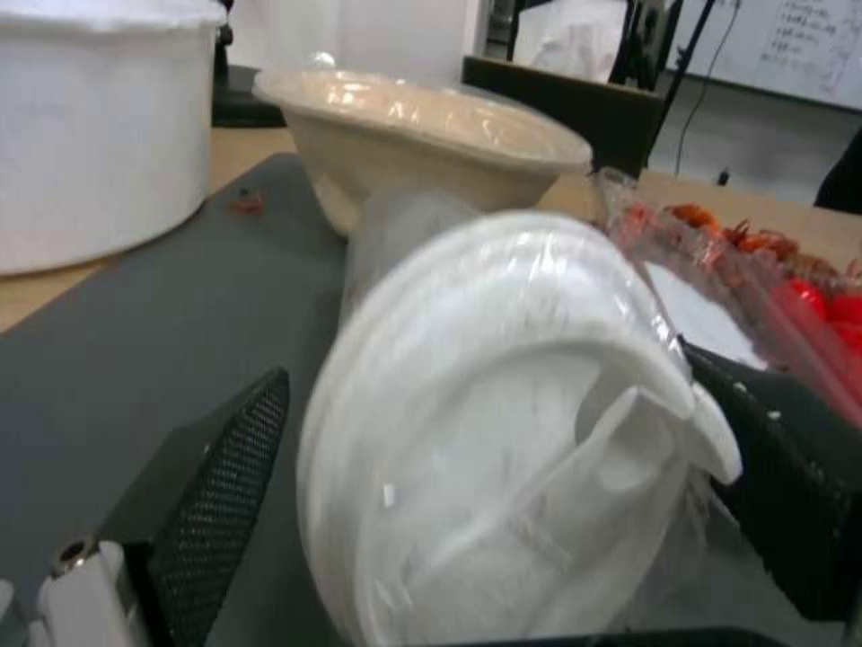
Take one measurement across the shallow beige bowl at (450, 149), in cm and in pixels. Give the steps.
Real size ≈ 18.0 cm
Edges: (299, 152), (590, 147)
Size in the image = √((590 - 299)² + (152 - 147)²) = 291 px
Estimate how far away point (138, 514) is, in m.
0.07
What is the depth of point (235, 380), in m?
0.18
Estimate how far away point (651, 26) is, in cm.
164.2
